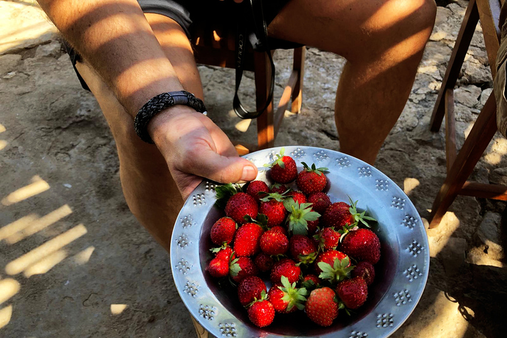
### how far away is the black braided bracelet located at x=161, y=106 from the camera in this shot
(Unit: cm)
58.4

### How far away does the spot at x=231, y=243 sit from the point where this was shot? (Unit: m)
0.548

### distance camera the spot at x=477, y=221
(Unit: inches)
33.7

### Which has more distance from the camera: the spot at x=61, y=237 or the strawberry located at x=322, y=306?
spot at x=61, y=237

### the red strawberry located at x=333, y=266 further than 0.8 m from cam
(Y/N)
N

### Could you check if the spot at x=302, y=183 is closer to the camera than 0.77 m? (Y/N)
Y

